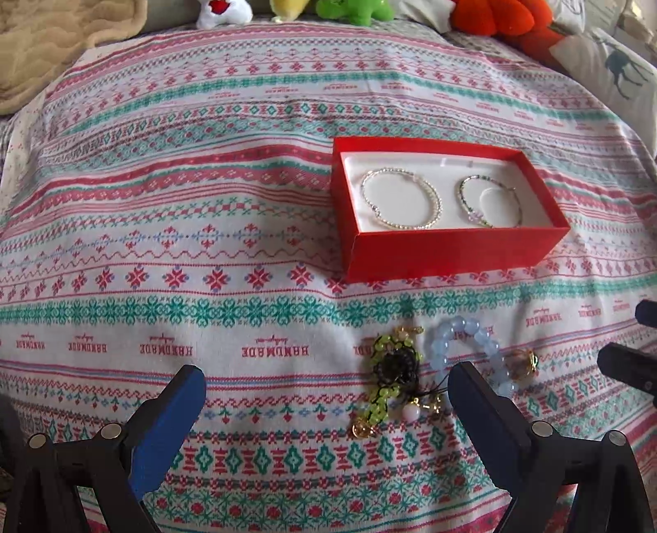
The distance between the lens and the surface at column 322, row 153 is 0.27 metres.
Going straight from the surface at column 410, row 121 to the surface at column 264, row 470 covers 0.34 metres.
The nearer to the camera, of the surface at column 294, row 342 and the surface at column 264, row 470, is the surface at column 264, row 470.
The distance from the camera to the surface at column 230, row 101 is 0.29 metres.
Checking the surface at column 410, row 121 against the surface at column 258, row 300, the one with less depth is the surface at column 258, row 300.
